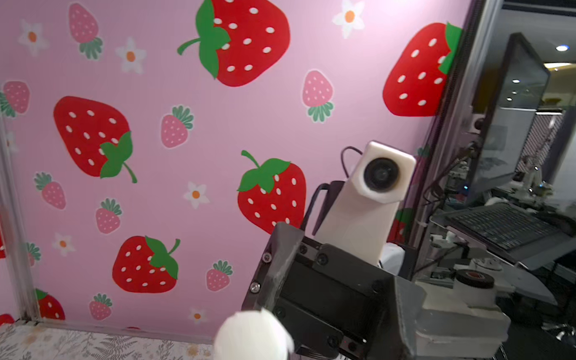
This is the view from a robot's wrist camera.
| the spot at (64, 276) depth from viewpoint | 0.678 m |
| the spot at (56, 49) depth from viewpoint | 0.574 m |
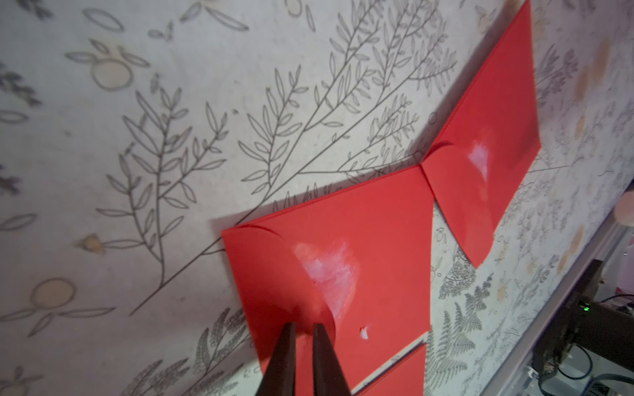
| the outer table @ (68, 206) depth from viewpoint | 0.056 m |
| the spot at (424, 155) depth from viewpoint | 0.116 m |
